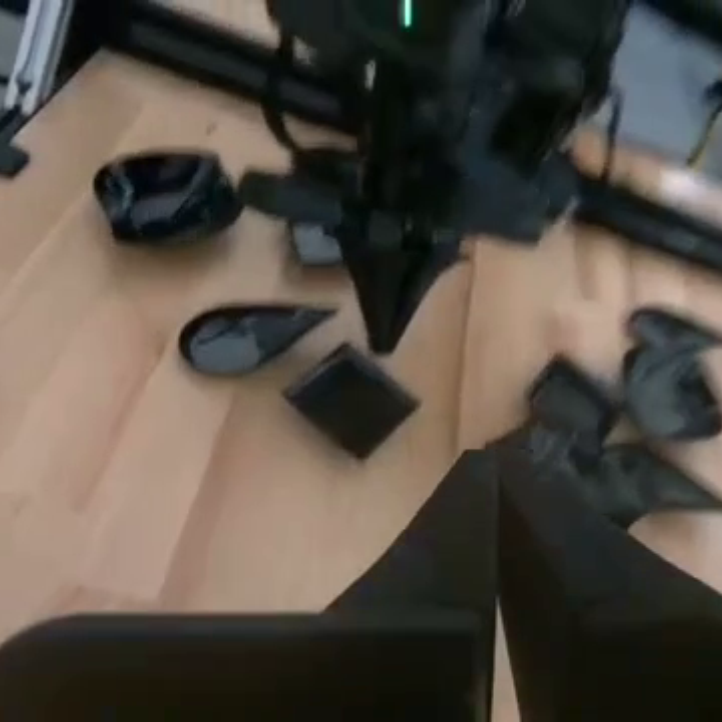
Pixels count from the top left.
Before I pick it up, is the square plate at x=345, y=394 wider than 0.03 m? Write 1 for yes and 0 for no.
1
